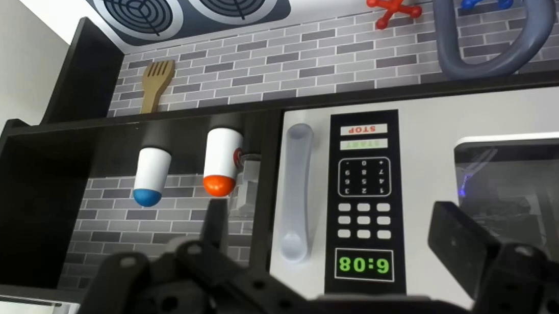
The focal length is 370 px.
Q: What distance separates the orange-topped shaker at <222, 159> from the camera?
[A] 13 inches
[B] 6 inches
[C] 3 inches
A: A
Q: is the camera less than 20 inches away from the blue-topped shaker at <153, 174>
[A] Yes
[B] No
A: A
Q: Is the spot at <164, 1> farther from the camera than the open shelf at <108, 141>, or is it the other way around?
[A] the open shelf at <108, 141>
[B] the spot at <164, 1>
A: B
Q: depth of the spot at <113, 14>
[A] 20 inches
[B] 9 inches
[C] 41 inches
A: A
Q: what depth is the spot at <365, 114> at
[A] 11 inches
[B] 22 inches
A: A
